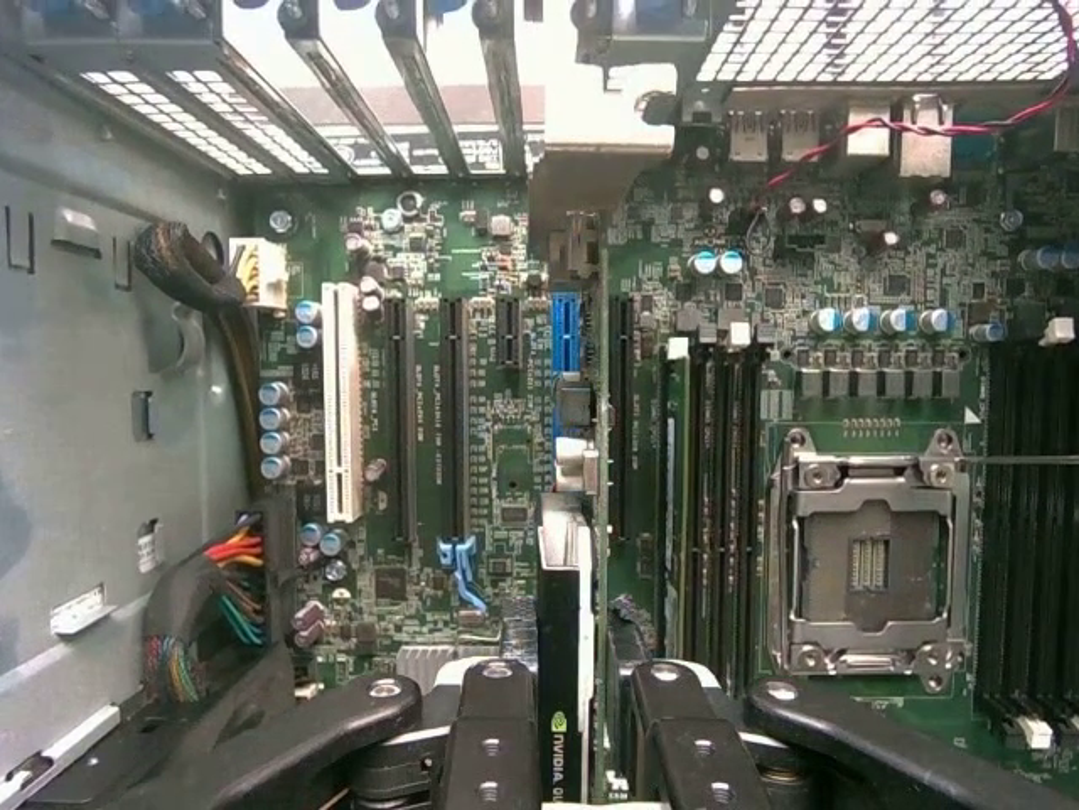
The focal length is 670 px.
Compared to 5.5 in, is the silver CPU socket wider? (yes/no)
no

